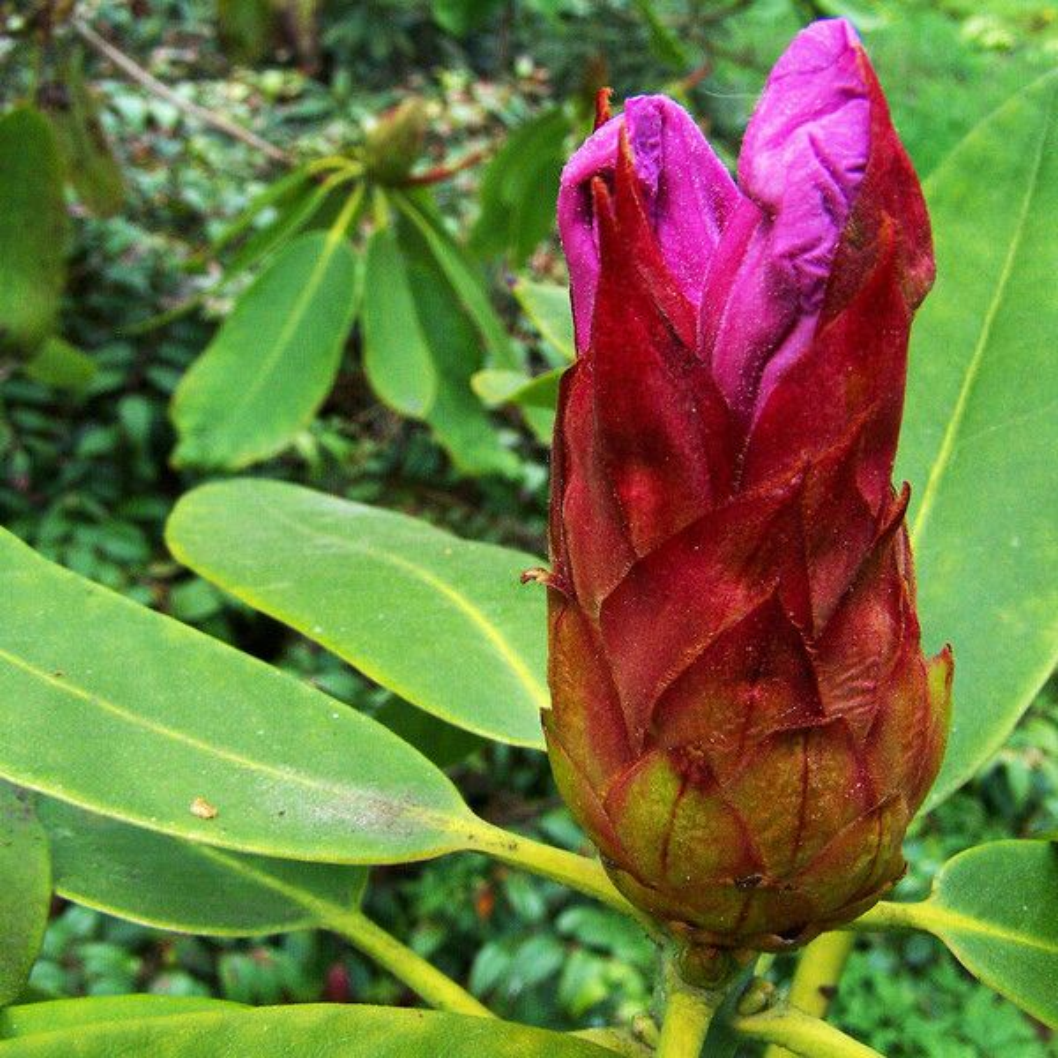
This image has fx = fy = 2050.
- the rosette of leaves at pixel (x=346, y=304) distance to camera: 36.7 centimeters.
